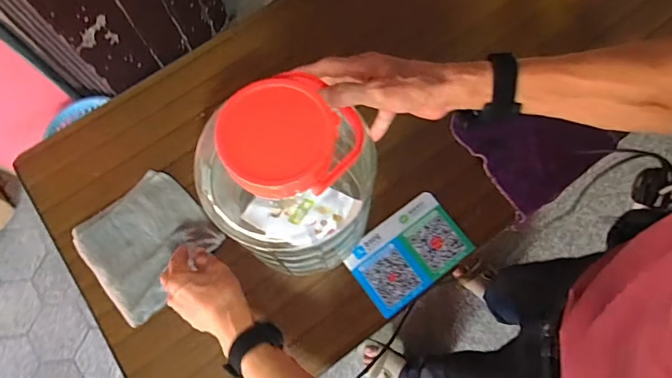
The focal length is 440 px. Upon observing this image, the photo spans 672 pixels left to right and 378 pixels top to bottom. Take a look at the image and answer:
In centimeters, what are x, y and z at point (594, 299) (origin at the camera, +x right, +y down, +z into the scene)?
(24.2, 10.4, 41.4)

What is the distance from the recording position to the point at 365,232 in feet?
2.299

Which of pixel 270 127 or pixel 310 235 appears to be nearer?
pixel 270 127

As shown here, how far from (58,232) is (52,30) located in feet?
1.877

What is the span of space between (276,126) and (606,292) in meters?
0.336

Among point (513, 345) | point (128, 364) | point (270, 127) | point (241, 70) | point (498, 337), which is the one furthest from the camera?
point (498, 337)

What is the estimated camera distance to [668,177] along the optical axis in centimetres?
53.8

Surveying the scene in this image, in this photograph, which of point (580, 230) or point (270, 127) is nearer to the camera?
point (270, 127)

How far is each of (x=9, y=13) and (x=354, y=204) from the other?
0.927 meters

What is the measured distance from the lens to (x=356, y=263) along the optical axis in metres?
0.687

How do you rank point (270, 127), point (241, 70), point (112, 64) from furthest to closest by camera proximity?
point (112, 64)
point (241, 70)
point (270, 127)

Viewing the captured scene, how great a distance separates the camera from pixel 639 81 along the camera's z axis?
0.381m

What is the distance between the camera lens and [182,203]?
70.7 cm

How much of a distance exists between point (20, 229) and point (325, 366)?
130.7 cm

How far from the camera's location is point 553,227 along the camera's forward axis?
143.0cm

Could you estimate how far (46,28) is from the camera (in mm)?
1023

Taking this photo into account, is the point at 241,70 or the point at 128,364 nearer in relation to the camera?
the point at 128,364

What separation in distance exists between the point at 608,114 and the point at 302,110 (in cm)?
28.3

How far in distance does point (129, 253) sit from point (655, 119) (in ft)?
2.228

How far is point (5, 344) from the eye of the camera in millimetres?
1373

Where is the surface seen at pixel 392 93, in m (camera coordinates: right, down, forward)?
(0.053, -0.090, 0.416)

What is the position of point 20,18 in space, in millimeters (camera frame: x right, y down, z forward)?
(-719, -389, 1007)

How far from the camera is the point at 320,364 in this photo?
656 mm
